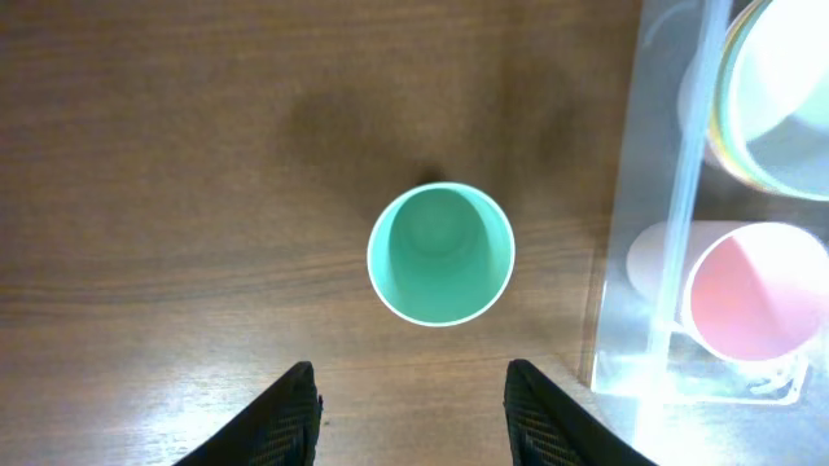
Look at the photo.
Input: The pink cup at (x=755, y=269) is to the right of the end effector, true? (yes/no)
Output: Yes.
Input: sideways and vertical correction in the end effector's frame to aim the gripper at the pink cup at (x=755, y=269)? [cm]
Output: Right: 19.1 cm, down: 4.9 cm.
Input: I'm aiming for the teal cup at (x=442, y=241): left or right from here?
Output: Right.
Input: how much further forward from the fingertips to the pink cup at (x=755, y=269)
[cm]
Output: 13.1 cm.
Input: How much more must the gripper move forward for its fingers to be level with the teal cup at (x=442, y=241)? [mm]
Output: 200 mm.
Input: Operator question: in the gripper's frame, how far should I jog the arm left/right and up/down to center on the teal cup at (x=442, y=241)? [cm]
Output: Right: 1.9 cm, down: 6.6 cm.
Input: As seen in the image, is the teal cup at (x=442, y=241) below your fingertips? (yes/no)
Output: No.
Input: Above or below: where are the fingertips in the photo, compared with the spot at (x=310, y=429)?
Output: Above.
